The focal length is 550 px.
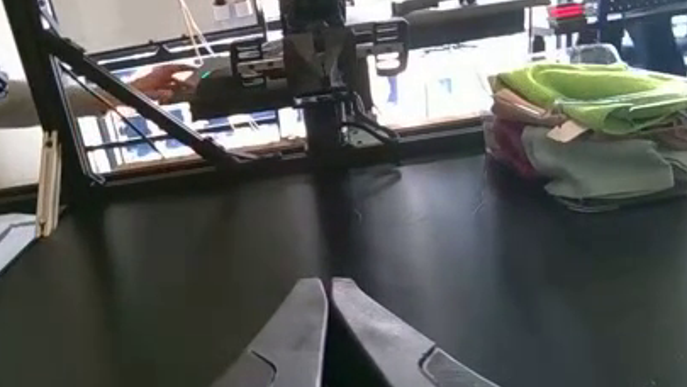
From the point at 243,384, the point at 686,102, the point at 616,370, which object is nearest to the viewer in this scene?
the point at 243,384

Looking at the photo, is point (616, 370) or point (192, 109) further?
point (192, 109)

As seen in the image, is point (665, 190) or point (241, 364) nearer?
point (241, 364)

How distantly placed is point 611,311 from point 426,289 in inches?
4.90

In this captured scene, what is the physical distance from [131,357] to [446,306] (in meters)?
0.235

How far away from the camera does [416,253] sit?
496mm

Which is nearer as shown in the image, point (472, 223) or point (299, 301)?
point (299, 301)

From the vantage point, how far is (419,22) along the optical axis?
1111mm

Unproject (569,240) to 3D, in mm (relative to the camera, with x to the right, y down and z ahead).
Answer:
(188, 40, 491)

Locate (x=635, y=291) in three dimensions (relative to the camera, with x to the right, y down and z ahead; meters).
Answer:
(0.202, 0.069, 0.411)

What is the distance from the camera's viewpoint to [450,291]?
43.3cm

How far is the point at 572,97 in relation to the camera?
0.597m

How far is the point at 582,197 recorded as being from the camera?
1.796 ft

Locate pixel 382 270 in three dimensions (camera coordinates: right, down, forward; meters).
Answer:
(0.031, 0.065, 0.472)

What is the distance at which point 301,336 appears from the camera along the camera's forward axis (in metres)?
0.078

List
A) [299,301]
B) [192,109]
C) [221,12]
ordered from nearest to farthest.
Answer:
[299,301], [192,109], [221,12]

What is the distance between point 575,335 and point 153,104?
0.571 metres

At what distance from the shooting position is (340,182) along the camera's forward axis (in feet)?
2.262

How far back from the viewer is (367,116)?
2.574ft

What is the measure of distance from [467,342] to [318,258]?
0.563ft

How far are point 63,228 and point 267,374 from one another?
2.235 ft

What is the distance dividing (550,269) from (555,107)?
188 mm

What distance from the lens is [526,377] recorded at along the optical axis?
13.32 inches
